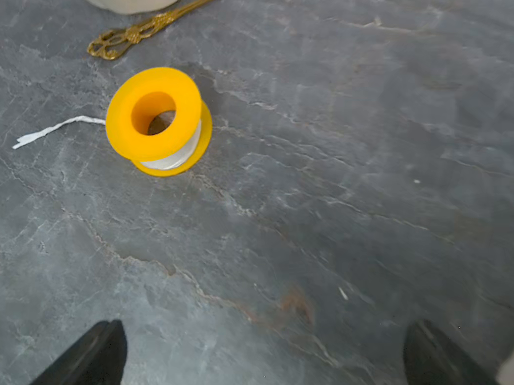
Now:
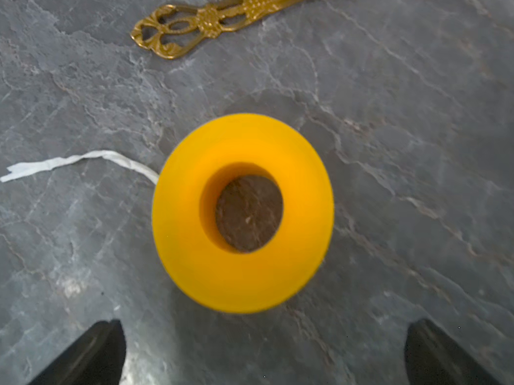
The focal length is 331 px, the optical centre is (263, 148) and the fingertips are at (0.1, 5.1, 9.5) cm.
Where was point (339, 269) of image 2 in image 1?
[221, 148]
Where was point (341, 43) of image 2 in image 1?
[212, 31]
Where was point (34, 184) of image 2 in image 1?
[35, 145]
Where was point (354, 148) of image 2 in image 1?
[224, 84]
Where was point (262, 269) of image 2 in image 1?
[169, 137]
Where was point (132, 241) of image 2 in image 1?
[99, 162]
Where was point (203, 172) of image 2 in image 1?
[131, 101]
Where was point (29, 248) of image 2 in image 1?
[36, 181]
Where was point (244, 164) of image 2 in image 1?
[154, 94]
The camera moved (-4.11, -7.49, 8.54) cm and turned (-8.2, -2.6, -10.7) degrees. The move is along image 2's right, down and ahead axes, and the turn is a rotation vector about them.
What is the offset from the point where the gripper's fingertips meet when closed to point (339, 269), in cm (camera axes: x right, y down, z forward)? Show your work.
In image 1: (221, 148)
Lens distortion: small
Without the rotation = (221, 148) rotated by (8.2, 2.6, 10.7) degrees = (241, 94)
Shift in y = 94 − 269 = -175 px
Pixels from centre = 94 − 148 = -54 px
Depth = (focal length × move down − pixels from centre × move ahead) ÷ shift = (331 × (-7.49) − (-54) × 8.54) ÷ (-175) = (-2479.19 − (-461.16)) ÷ (-175) = -2018.03 ÷ (-175) = 11.5 cm
Right of the camera ≈ 2.6 cm
Down from the camera ≈ 3.9 cm
From the fingertips = (right, down, depth) − fingertips = (2.6, 3.9, 11.5) − (0.1, 5.1, 9.5) = (2.5, -1.2, 2.0) cm
Between the fingers? no
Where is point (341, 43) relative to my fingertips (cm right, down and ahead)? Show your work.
In image 1: (212, 31)
Lens distortion: small
Without the rotation = (212, 31) rotated by (8.2, 2.6, 10.7) degrees = (253, -31)
Shift in x = 253 − 341 = -88 px
Pixels from centre = 253 − 263 = -10 px
Depth = (focal length × move right − pixels from centre × move ahead) ÷ shift = (331 × (-4.11) − (-10) × 8.54) ÷ (-88) = (-1360.41 − (-85.4)) ÷ (-88) = -1275.01 ÷ (-88) = 14.5 cm
Right of the camera ≈ 3.4 cm
Down from the camera ≈ -4.3 cm
From the fingertips = (right, down, depth) − fingertips = (3.4, -4.3, 14.5) − (0.1, 5.1, 9.5) = (3.3, -9.4, 5.0) cm
Between the fingers? no
